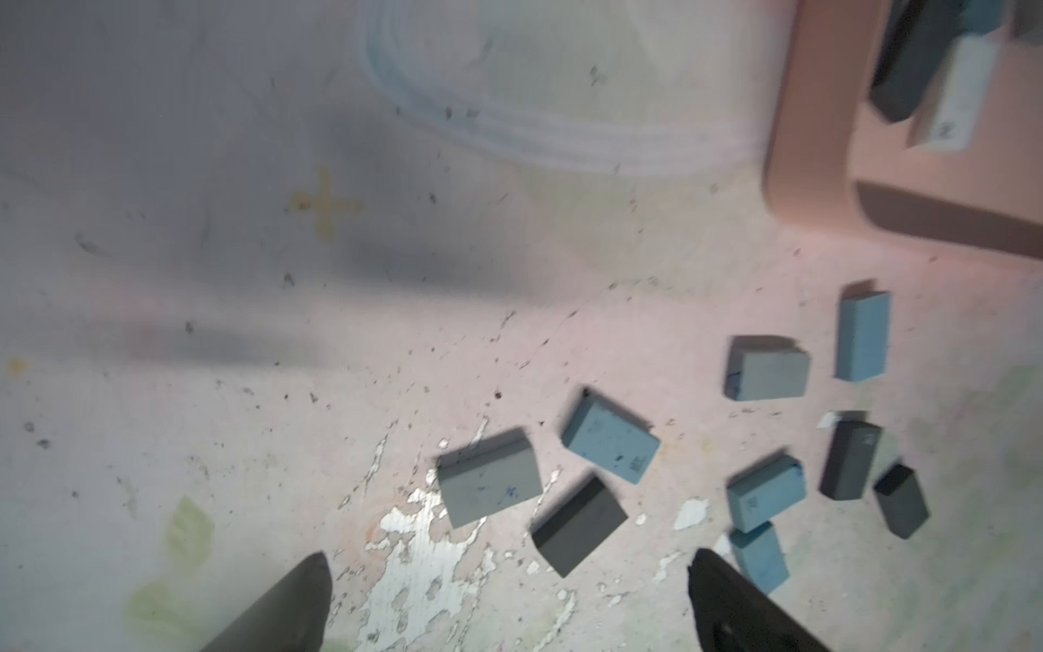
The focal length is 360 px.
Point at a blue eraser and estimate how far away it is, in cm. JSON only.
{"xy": [862, 335], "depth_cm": 20.0}
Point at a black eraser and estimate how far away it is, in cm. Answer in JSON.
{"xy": [577, 522], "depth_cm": 17.7}
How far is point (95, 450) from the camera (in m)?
0.13
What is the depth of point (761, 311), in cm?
18.9
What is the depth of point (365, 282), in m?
0.14
